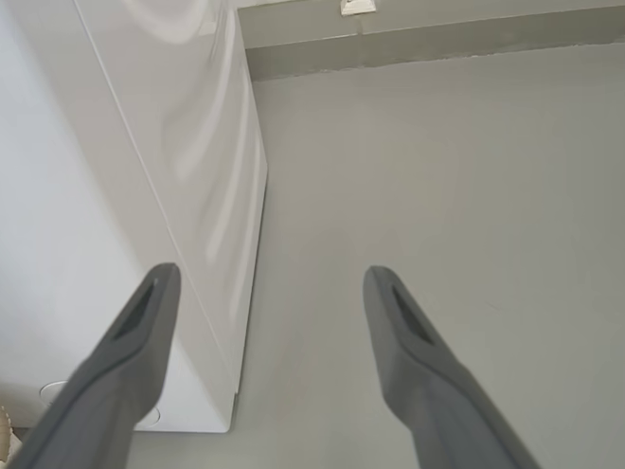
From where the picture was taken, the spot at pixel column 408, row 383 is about 0.085 m away.
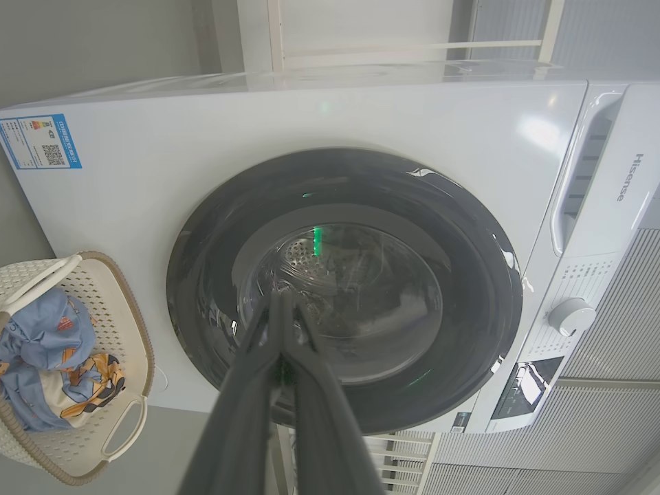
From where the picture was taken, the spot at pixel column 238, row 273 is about 0.437 m away.
